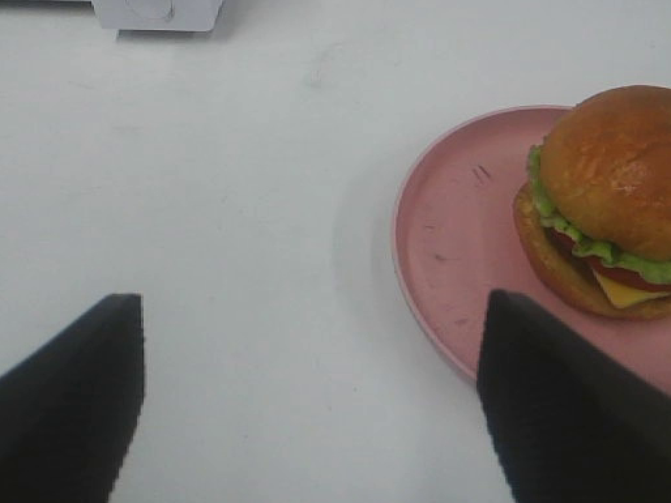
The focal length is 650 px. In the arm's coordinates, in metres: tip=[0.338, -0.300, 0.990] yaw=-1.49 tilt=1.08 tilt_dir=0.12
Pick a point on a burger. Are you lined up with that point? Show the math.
Burger: at (629, 197)
Going straight down, the gripper lands: below the picture
Offset right in the picture ≈ 0.136 m
Offset up in the picture ≈ 0.123 m
Picture right, in the arm's axes = (cos(yaw), sin(yaw)) = (cos(-1.49), sin(-1.49)) = (0.081, -0.997)
Picture up, in the arm's axes = (-sin(yaw), cos(yaw)) = (0.997, 0.081)
Move = offset right * picture right + offset up * picture up = 0.136 * (0.081, -0.997) + 0.123 * (0.997, 0.081) = (0.134, -0.126) m
New position = tip + move = (0.338, -0.300) + (0.134, -0.126) = (0.472, -0.426) m
Distance to move = sqrt(0.134^2 + (-0.126)^2) = 0.184 m
Lined up (within 0.02 m)? 0.184 >= 0.02, so no
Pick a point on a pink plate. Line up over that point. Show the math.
Pink plate: at (453, 237)
Going straight down, the gripper lands: below the picture
Offset right in the picture ≈ 0.079 m
Offset up in the picture ≈ 0.169 m
Picture right, in the arm's axes = (cos(yaw), sin(yaw)) = (cos(-1.49), sin(-1.49)) = (0.081, -0.997)
Picture up, in the arm's axes = (-sin(yaw), cos(yaw)) = (0.997, 0.081)
Move = offset right * picture right + offset up * picture up = 0.079 * (0.081, -0.997) + 0.169 * (0.997, 0.081) = (0.175, -0.065) m
New position = tip + move = (0.338, -0.300) + (0.175, -0.065) = (0.513, -0.365) m
Distance to move = sqrt(0.175^2 + (-0.065)^2) = 0.187 m
Lined up before the move (within 0.02 m)? 0.187 >= 0.02, so no
